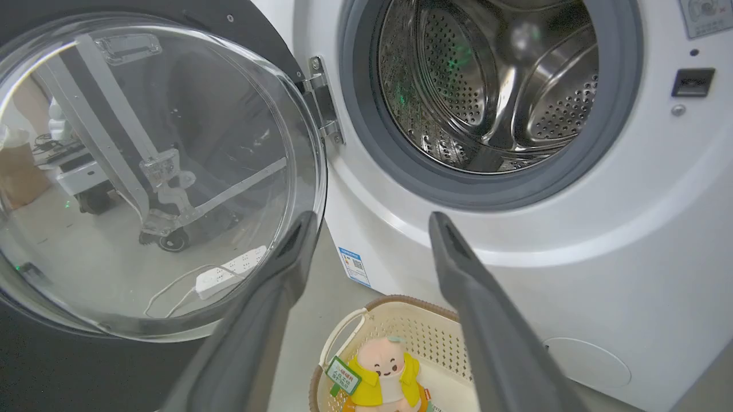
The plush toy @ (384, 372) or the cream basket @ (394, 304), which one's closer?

plush toy

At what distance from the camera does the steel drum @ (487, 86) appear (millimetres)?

640

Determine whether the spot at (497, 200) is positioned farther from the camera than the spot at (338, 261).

no

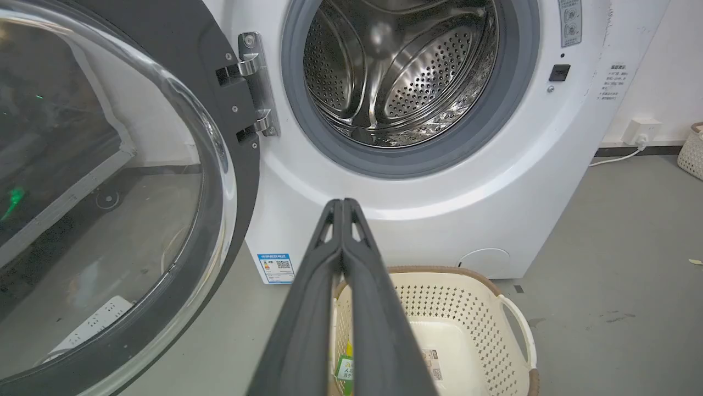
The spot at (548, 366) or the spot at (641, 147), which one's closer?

spot at (548, 366)

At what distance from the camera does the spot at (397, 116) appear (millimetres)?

752

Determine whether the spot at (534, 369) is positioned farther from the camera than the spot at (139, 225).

yes

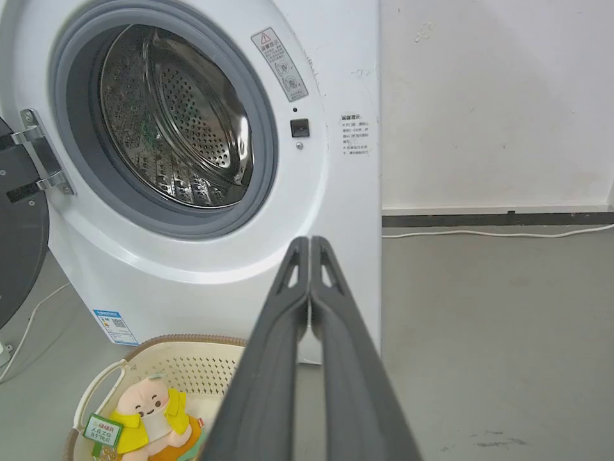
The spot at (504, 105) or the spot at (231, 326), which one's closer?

spot at (231, 326)

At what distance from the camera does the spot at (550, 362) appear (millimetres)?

587

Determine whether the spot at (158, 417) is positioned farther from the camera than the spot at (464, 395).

no

